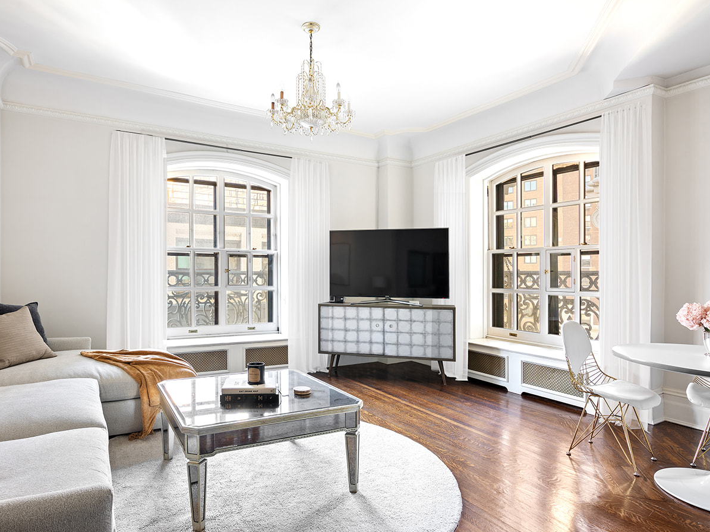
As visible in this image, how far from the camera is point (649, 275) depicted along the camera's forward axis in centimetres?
375

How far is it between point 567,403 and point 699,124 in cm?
242

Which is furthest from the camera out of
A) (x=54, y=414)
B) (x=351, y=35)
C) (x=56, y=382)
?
(x=351, y=35)

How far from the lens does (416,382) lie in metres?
5.07

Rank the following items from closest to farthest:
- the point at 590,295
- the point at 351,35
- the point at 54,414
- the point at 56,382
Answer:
the point at 54,414 < the point at 56,382 < the point at 351,35 < the point at 590,295

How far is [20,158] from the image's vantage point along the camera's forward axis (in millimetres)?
3871

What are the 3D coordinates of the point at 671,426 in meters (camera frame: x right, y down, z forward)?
(2.34, 1.20, 3.71)

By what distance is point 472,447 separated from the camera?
3211mm

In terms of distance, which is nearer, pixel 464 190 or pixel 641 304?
pixel 641 304

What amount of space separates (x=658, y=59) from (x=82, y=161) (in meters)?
4.64

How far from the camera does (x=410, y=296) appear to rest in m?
5.20

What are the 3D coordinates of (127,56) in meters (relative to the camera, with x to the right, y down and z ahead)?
(-1.77, -1.62, 3.58)

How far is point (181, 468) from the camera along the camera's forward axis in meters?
2.68

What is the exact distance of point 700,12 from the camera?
295 centimetres

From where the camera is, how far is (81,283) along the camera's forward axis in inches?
162

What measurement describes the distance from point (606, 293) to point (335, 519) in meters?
2.97

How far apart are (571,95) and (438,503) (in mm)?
3566

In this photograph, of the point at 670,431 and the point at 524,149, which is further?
the point at 524,149

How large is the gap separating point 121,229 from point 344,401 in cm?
294

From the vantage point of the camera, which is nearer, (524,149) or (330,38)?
(330,38)

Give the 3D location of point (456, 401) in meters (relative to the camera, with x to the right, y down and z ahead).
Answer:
(0.91, 1.23, 4.38)

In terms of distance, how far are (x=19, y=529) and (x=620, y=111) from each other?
4.47 metres

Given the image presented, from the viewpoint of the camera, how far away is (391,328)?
16.7 ft
